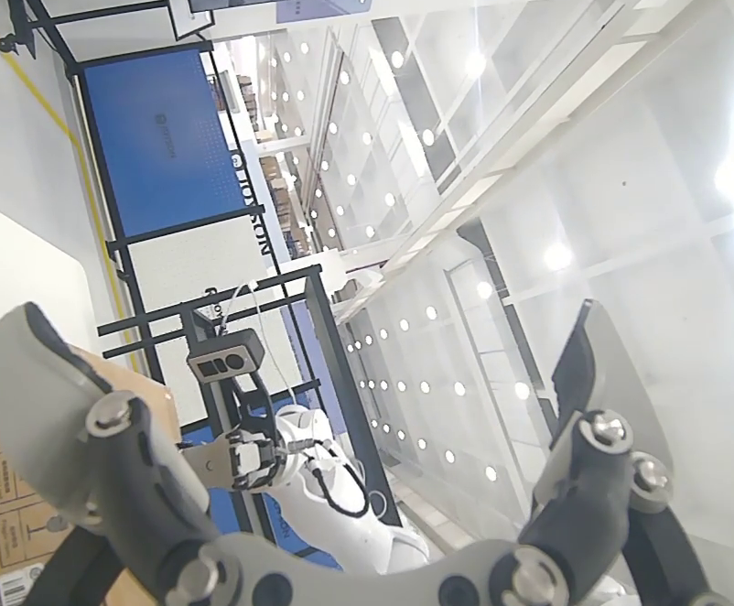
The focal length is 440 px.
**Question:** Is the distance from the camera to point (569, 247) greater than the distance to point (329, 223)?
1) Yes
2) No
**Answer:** 2)

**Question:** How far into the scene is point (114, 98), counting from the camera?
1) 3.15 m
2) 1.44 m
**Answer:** 1)

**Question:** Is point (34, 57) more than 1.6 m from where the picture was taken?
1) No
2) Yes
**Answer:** 2)

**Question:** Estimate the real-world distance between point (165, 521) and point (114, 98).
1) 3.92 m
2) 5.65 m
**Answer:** 1)

